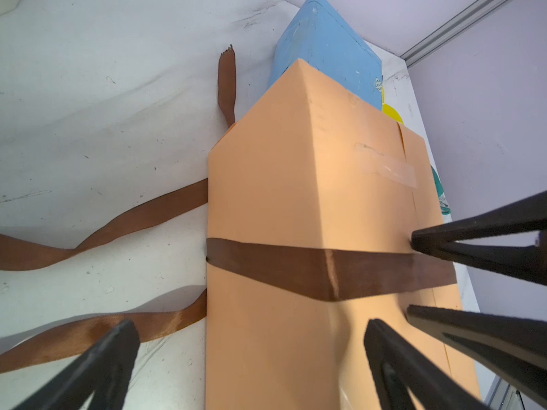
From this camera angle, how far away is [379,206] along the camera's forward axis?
5.56 inches

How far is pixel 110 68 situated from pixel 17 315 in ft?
0.615

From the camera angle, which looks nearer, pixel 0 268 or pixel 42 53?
pixel 0 268

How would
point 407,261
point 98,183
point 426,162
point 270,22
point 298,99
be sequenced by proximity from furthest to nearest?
point 270,22 > point 426,162 > point 98,183 > point 407,261 > point 298,99

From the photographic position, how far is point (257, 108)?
0.520 feet

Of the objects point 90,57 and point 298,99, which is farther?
point 90,57

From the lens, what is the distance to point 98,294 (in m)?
0.156

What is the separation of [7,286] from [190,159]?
0.151 m

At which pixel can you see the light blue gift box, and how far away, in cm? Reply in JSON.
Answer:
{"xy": [329, 46], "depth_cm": 25.8}

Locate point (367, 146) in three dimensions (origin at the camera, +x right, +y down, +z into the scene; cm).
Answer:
(5.7, -3.4, 14.8)

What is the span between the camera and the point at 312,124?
0.119 meters

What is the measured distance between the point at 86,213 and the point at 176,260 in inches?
2.94

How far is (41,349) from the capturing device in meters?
0.133

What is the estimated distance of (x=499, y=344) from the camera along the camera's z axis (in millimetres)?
104

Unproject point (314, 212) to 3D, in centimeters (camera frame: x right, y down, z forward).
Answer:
(1.9, 0.3, 11.0)

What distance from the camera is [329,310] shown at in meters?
0.101

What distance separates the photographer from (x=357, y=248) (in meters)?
0.119

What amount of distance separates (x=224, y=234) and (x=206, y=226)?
4.3 cm
